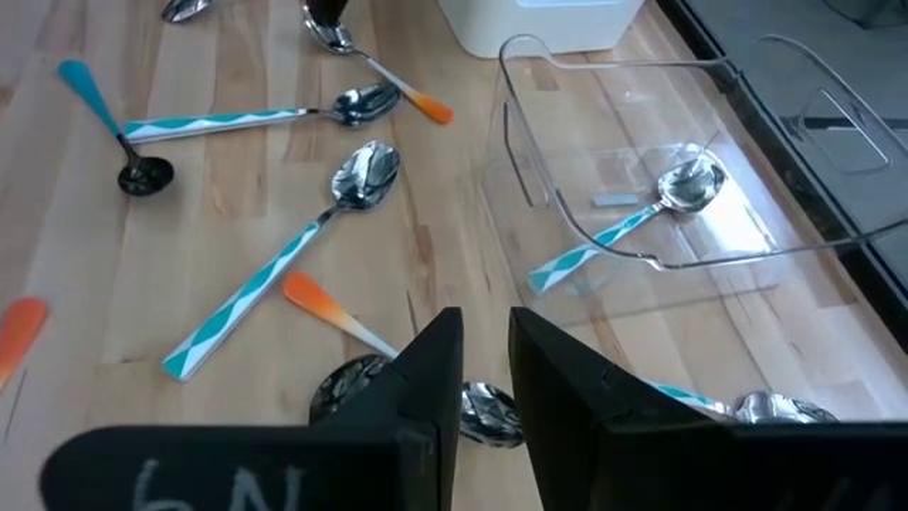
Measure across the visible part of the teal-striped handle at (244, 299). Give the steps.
True size ~ 12.4 cm
Edges: (170, 374), (322, 222)
Apparent size = sqrt((322 - 170)**2 + (374 - 222)**2) = 215 px
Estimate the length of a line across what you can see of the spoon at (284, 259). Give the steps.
True size ~ 19.9 cm
Edges: (170, 374), (395, 149)
Apparent size = sqrt((395 - 170)**2 + (374 - 149)**2) = 318 px
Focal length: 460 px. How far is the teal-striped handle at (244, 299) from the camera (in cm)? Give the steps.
Distance from the camera = focal length * true size / apparent size = 460 * 12.4 / 215 = 26.5 cm
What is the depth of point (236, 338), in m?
0.27
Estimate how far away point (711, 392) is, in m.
0.30
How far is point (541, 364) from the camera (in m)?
0.08
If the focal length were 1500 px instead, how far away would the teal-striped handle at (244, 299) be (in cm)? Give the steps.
Distance from the camera = focal length * true size / apparent size = 1500 * 12.4 / 215 = 86.5 cm
